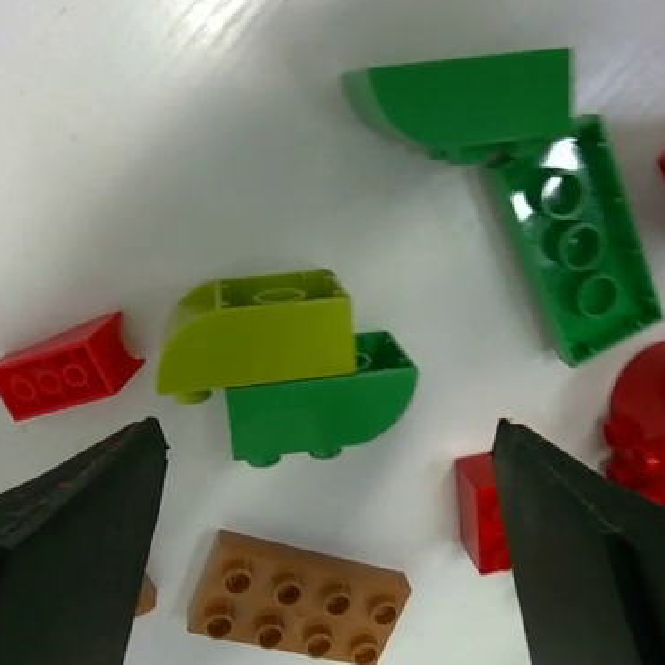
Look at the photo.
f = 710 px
Query: Does the end effector have to travel left to line up with the green curved brick at (245,330)?
Result: Yes.
Query: In the direction the gripper is pointing, how far off is the green curved brick at (245,330)?
Result: 2.7 cm.
